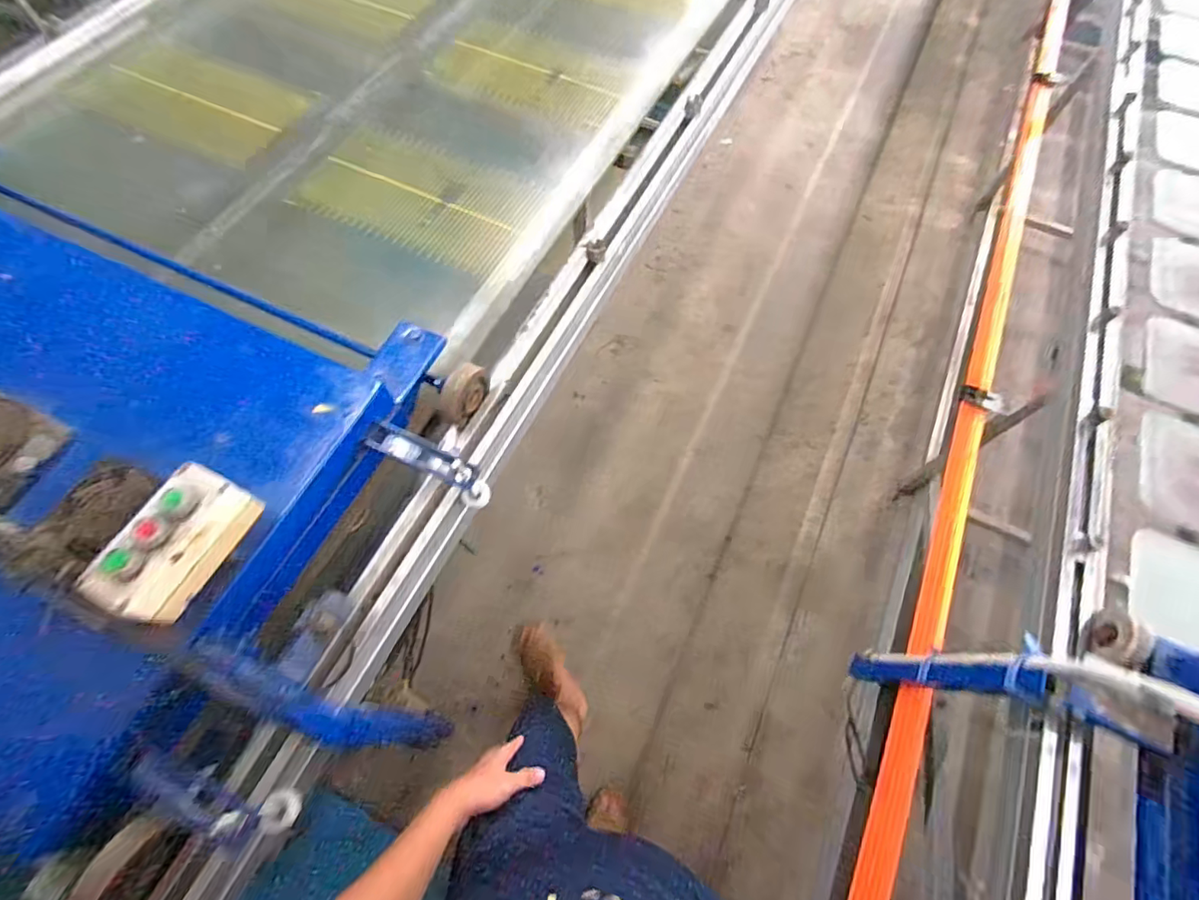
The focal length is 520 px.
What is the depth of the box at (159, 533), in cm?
56.2
